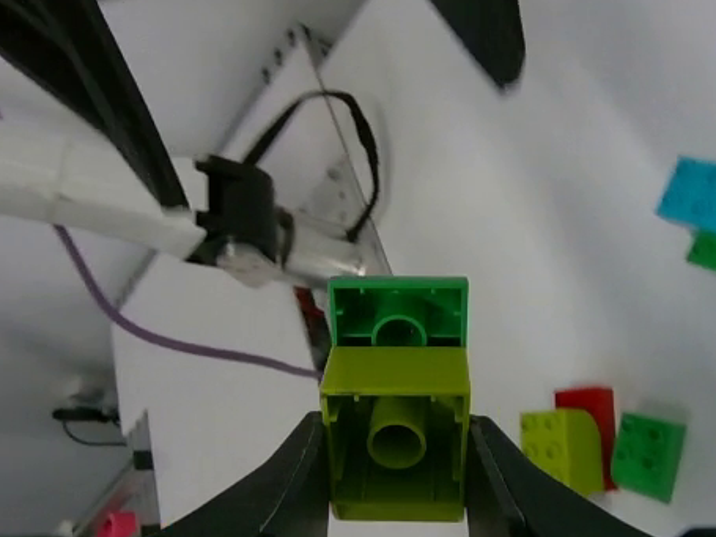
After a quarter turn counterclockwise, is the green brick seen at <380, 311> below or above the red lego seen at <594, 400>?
below
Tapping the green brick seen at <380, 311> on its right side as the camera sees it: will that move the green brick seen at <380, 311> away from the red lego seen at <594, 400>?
yes
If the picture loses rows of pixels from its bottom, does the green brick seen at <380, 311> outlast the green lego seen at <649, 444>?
yes
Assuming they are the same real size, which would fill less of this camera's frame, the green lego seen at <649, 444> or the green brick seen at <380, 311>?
the green lego
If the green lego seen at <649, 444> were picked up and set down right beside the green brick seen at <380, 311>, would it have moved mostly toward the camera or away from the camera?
toward the camera
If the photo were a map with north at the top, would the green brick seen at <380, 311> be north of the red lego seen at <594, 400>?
yes
